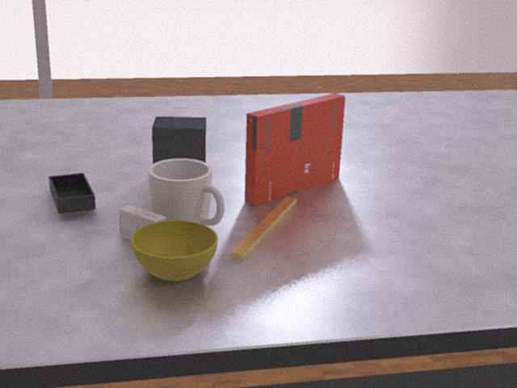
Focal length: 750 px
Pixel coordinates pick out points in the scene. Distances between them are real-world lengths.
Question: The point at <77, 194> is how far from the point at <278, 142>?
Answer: 29.6 cm.

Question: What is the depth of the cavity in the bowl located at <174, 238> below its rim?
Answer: 3.5 cm.

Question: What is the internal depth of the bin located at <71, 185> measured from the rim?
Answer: 1.8 cm.

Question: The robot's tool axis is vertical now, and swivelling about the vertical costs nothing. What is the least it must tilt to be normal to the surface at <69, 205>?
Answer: 90 degrees.

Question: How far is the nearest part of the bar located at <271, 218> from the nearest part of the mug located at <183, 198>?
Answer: 3.7 cm.

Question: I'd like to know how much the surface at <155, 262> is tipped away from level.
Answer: 81 degrees.

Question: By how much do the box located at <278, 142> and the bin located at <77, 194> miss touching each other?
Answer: 20.7 cm.

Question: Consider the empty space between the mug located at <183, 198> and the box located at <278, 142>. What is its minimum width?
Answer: 7.6 cm.

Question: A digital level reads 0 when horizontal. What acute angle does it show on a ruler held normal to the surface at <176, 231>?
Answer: 17 degrees.

